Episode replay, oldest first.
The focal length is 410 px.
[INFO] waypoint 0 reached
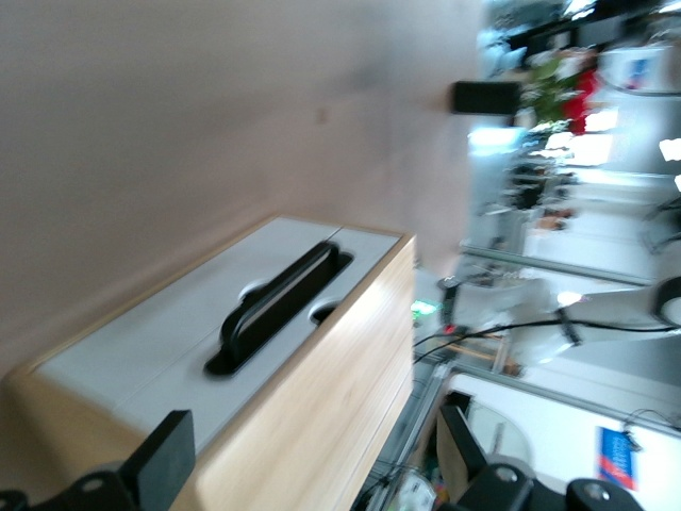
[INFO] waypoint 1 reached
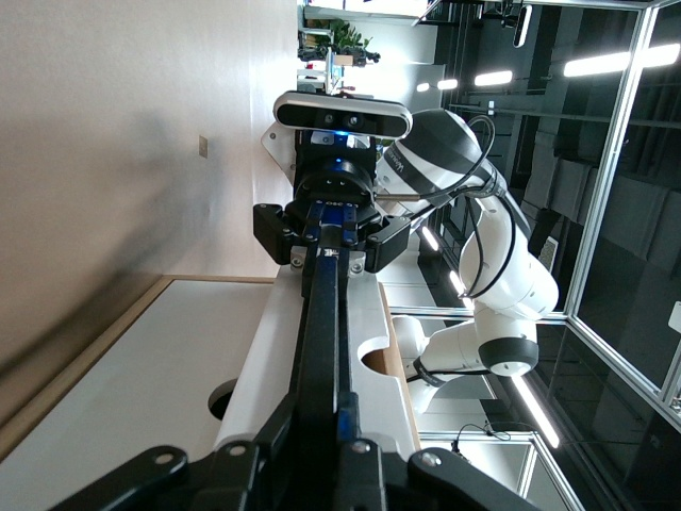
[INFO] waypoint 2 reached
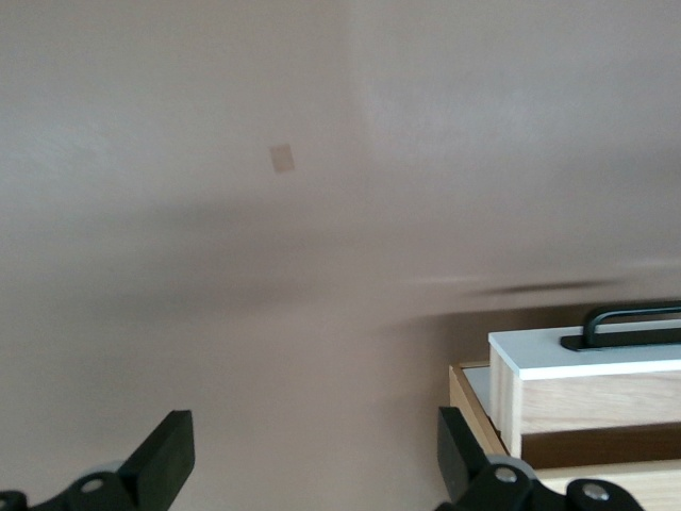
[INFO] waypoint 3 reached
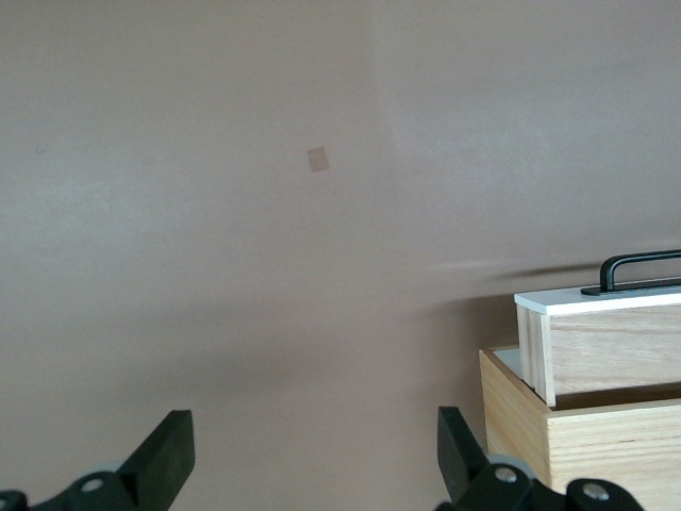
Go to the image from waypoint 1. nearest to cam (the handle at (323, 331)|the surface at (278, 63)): The handle at (323, 331).
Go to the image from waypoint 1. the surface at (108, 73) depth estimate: 28 cm.
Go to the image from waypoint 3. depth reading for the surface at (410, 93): 53 cm.
